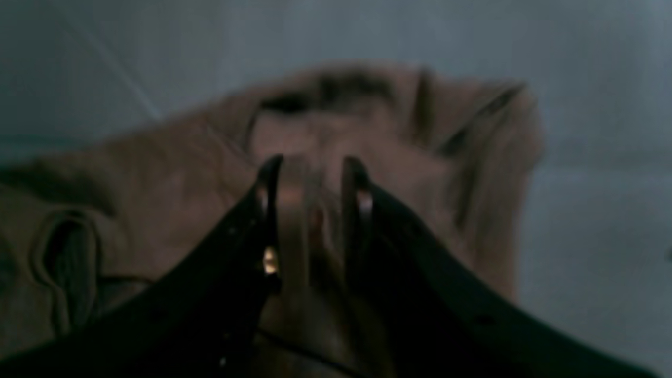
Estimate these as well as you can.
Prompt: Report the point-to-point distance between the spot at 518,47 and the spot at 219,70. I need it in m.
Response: 0.17 metres

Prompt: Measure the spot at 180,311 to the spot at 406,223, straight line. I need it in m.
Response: 0.05 metres

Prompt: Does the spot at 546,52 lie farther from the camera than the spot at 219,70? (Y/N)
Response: N

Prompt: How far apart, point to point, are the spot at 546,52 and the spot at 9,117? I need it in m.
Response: 0.39 metres

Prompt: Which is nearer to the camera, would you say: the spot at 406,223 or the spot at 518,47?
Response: the spot at 406,223

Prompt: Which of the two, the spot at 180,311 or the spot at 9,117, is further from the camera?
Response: the spot at 9,117

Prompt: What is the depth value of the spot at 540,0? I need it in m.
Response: 0.17 metres

